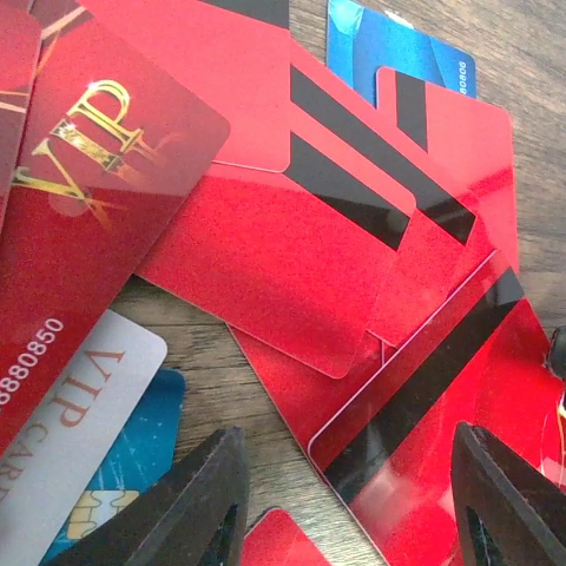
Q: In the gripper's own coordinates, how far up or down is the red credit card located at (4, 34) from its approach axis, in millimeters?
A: up: 78 mm
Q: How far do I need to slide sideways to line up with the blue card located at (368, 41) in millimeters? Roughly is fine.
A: right: 5 mm
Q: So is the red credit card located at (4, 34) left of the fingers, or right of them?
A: left
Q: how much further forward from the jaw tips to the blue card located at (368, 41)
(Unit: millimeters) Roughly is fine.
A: 73 mm
